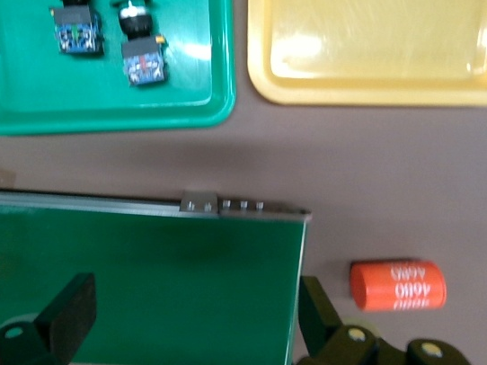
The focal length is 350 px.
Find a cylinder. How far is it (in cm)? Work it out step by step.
Location: (384, 286)
Edges: (397, 262), (399, 310)
Size in the image = √((399 − 397)² + (310 − 262)²) = 48 px
True size ≈ 4.8 cm
Depth = focal length × true size / size in the image = 350 × 4.8 / 48 = 35.0 cm
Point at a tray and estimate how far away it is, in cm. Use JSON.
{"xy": [22, 88], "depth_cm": 34.2}
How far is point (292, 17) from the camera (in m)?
0.333
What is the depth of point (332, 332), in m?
0.111
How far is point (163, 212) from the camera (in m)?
0.296
